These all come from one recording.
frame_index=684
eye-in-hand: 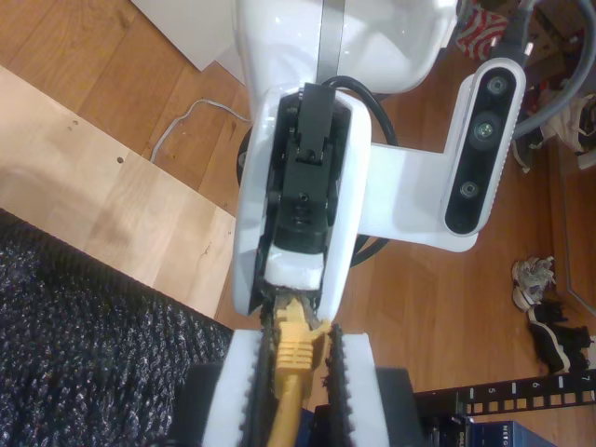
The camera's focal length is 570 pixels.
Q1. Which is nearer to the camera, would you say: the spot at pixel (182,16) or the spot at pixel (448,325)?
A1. the spot at pixel (182,16)

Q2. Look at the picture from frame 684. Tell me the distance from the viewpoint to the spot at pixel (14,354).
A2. approx. 1.5 ft

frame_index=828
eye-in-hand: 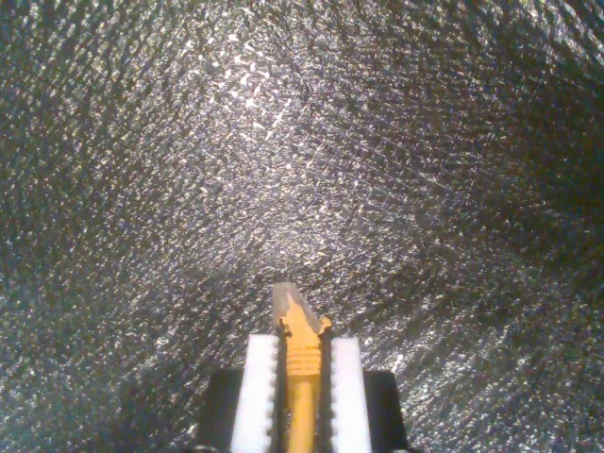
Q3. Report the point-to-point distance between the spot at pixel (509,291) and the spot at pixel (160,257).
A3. approx. 0.6 ft

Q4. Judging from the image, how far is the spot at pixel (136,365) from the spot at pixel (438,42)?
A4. approx. 0.8 ft

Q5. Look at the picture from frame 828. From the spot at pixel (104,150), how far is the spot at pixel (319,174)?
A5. approx. 0.4 ft

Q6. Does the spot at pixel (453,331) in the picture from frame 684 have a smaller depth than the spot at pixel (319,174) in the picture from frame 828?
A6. no

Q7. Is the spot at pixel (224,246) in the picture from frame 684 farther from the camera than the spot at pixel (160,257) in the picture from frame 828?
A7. yes

